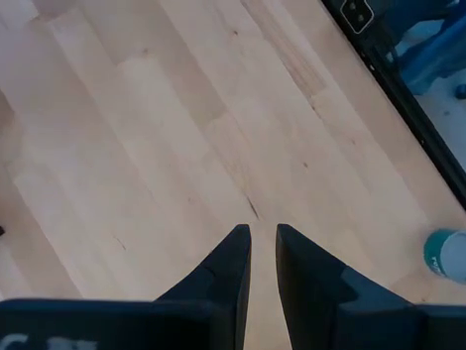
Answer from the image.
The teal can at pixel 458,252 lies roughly 38.9 centimetres from the fingertips.
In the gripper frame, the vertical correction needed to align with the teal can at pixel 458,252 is 15.7 centimetres down.
